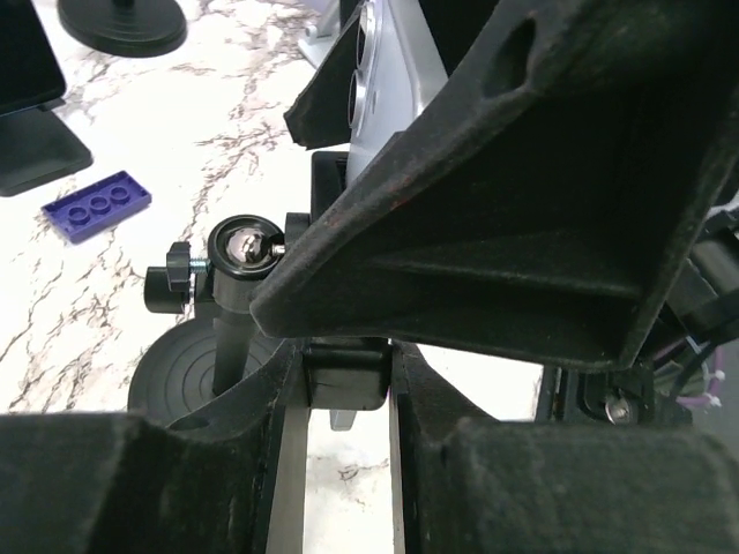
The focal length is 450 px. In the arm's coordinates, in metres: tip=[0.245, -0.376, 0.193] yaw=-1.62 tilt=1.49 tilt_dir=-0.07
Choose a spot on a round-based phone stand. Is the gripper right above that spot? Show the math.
Round-based phone stand: pixel (117, 28)
Where the gripper would land: (279, 463)
Gap right in the picture ≈ -0.200 m
Gap up in the picture ≈ 0.369 m
Picture right, in the arm's axes = (cos(yaw), sin(yaw)) = (cos(-1.62), sin(-1.62)) = (-0.049, -0.999)
Picture up, in the arm's axes = (-sin(yaw), cos(yaw)) = (0.999, -0.049)
Move = gap right × picture right + gap up × picture up = -0.200 × (-0.049, -0.999) + 0.369 × (0.999, -0.049) = (0.378, 0.182) m
Target = tip + move = (0.245, -0.376) + (0.378, 0.182) = (0.623, -0.194) m
Distance to move = √(0.378² + 0.182²) = 0.420 m
Lined up (within 0.02 m)? 0.420 ≥ 0.02, so no
